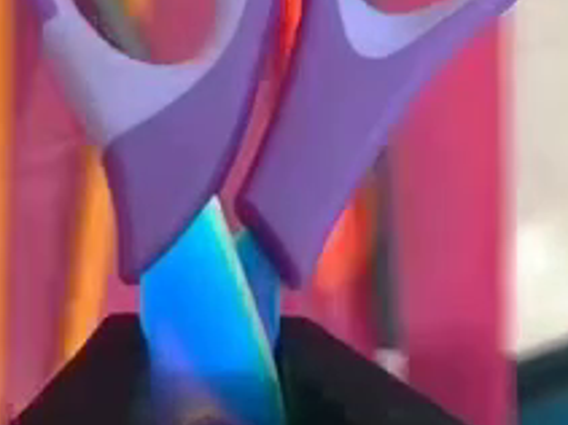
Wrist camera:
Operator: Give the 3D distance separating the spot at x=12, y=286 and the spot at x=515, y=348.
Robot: 15.0 cm.
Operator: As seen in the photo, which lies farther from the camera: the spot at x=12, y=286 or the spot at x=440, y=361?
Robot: The spot at x=440, y=361.
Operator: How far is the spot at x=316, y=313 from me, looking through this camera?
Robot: 23.0 cm.
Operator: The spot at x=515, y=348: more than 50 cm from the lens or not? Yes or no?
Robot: No.
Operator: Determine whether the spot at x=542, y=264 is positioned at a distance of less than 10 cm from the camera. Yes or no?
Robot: No.
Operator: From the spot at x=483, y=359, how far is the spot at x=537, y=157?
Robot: 5.5 cm.
